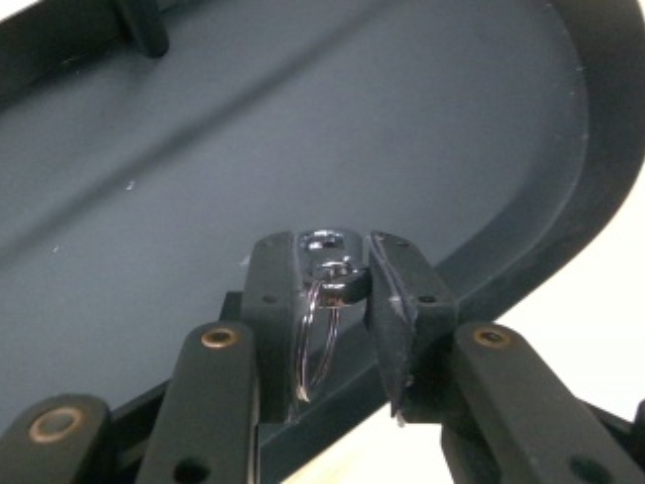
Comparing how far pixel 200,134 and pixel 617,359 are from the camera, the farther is pixel 617,359.
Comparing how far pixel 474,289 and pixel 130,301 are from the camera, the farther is pixel 474,289.
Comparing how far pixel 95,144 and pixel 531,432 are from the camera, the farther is pixel 95,144.
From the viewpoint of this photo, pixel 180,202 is 0.152 metres away.
